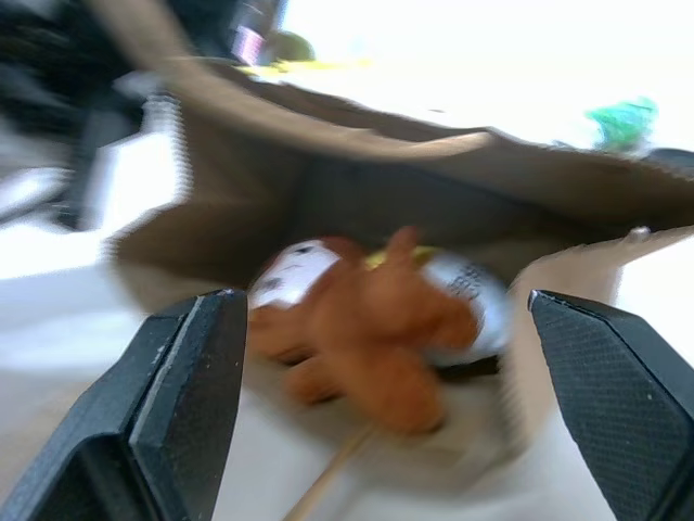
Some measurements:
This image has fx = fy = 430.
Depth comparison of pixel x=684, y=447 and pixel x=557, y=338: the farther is pixel x=557, y=338.
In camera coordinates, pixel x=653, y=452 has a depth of 63 millimetres.
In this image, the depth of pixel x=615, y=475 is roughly 71 millimetres.
